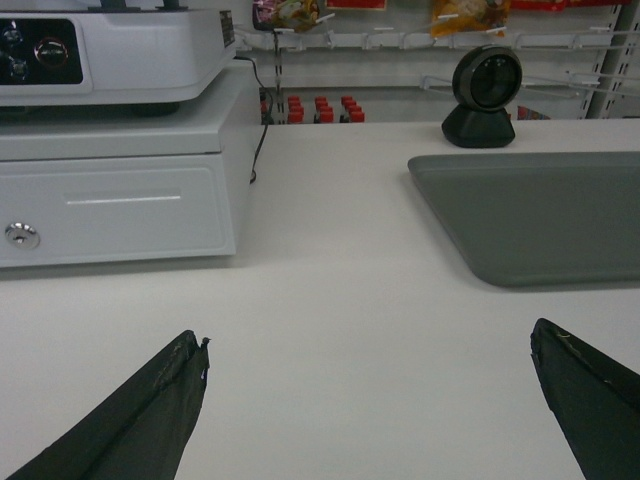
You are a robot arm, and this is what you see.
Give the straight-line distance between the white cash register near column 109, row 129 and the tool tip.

0.253 meters

